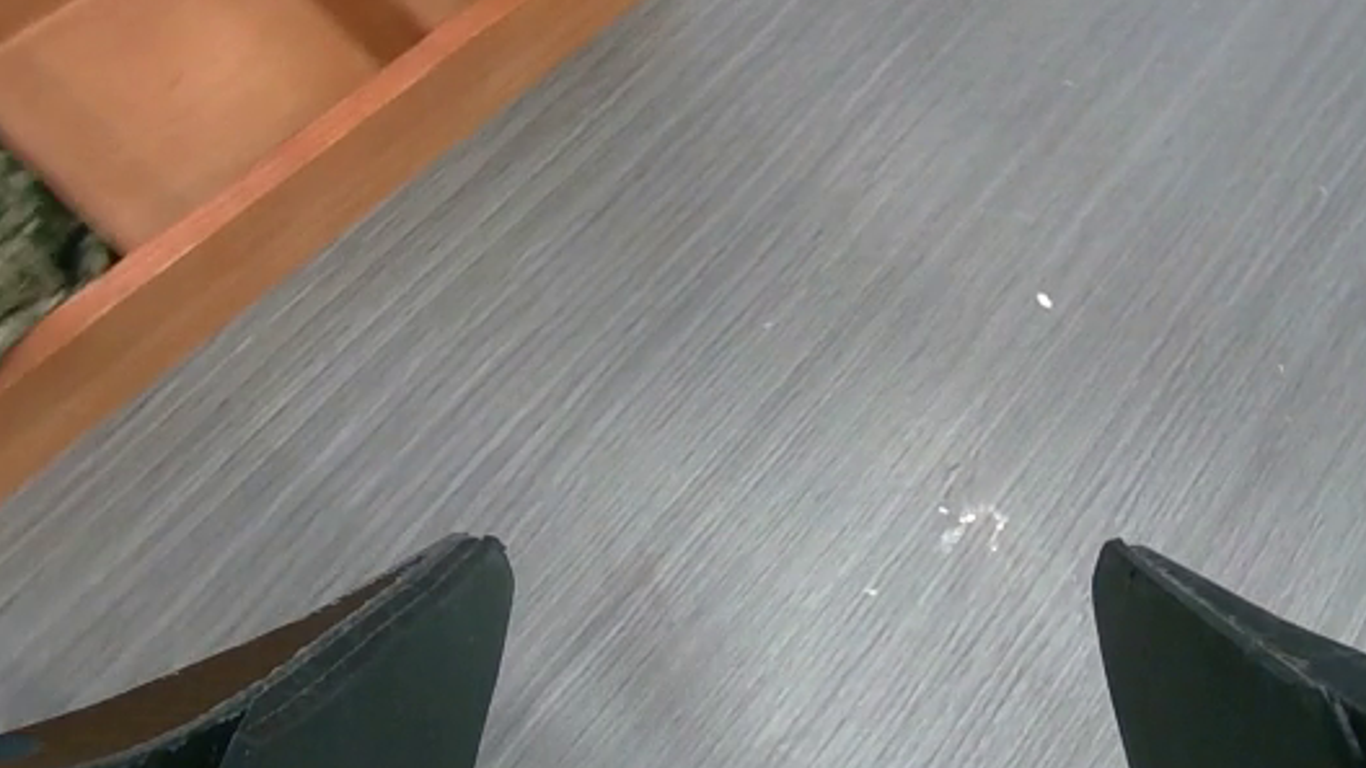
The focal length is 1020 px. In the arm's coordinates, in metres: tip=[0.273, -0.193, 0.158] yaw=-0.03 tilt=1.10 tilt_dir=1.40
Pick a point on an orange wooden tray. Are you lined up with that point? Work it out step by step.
Orange wooden tray: pixel (260, 9)
Where the gripper would land if lowered vertically: (664, 600)
Offset right in the picture ≈ -0.117 m
Offset up in the picture ≈ 0.158 m
Picture right, in the arm's axes = (cos(yaw), sin(yaw)) = (cos(-0.03), sin(-0.03)) = (1.000, -0.030)
Picture up, in the arm's axes = (-sin(yaw), cos(yaw)) = (0.030, 1.000)
Move = offset right × picture right + offset up × picture up = -0.117 × (1.000, -0.030) + 0.158 × (0.030, 1.000) = (-0.112, 0.162) m
Target = tip + move = (0.273, -0.193) + (-0.112, 0.162) = (0.161, -0.031) m
Length of the move = √((-0.112)² + 0.162²) = 0.197 m
Lined up (within 0.02 m)? 0.197 ≥ 0.02, so no
